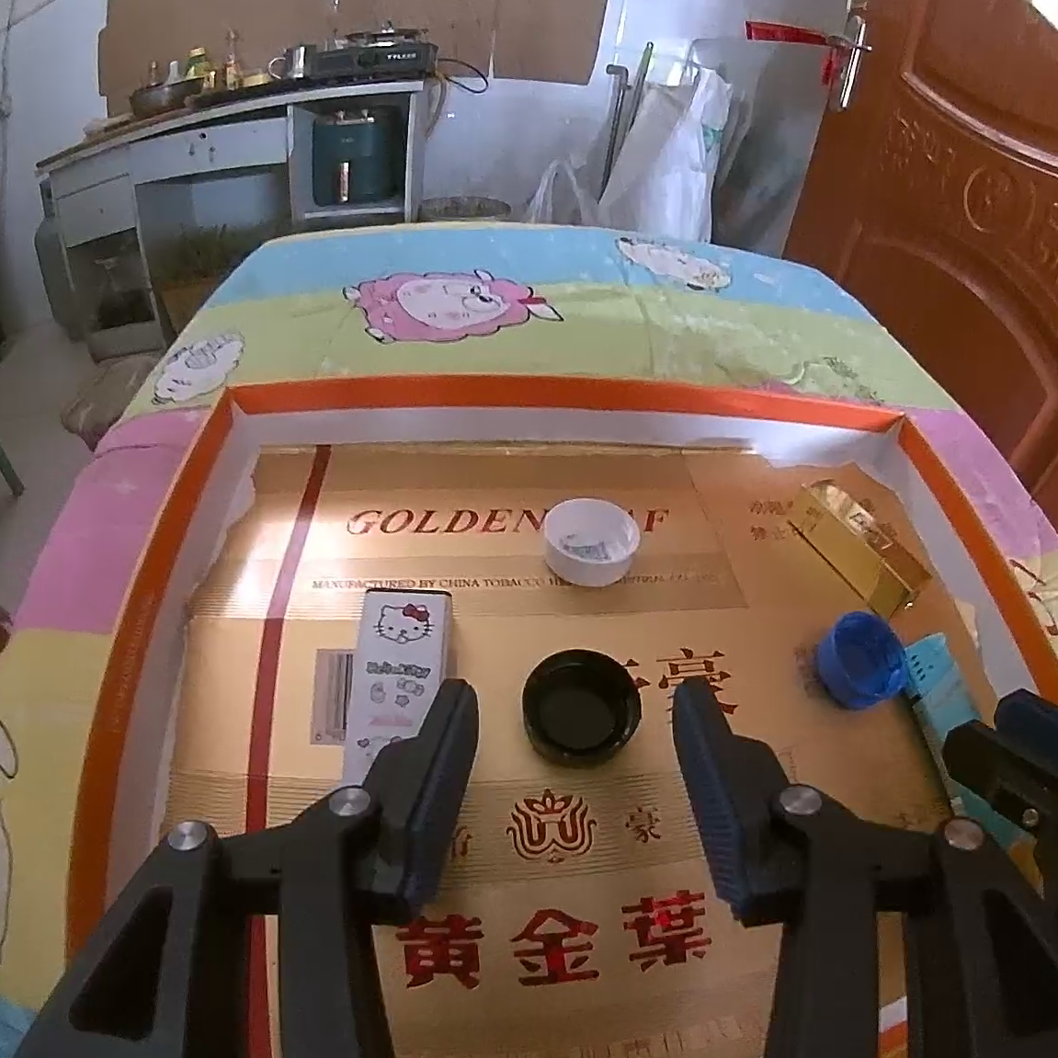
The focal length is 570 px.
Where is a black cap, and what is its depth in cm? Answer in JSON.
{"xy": [583, 714], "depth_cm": 14.0}
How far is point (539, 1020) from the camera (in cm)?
9.7
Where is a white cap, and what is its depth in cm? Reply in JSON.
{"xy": [592, 540], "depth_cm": 17.6}
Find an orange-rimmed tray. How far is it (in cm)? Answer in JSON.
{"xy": [153, 566], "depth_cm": 13.1}
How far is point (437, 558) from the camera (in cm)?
17.9
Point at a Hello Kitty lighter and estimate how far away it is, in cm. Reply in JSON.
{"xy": [400, 685], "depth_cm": 13.4}
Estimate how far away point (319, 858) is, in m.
0.063
